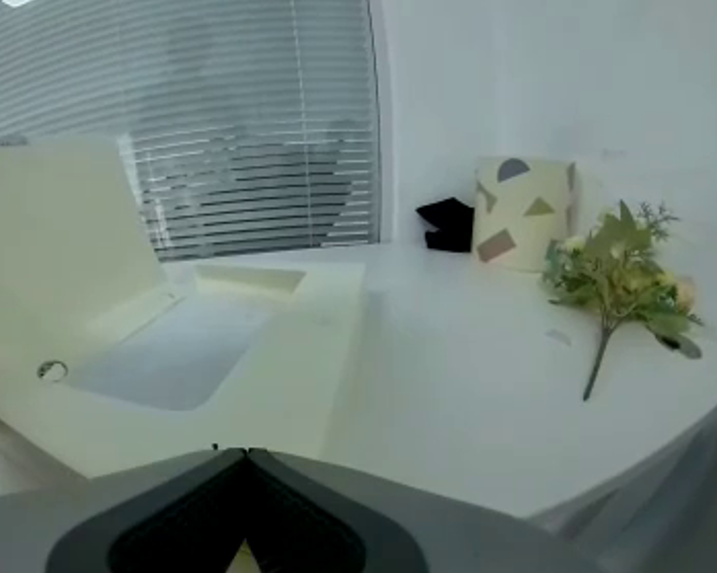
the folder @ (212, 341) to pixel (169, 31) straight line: 65.7 cm.
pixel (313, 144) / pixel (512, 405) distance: 58.9 cm.
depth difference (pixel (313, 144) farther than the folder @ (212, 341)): 36.7 cm.
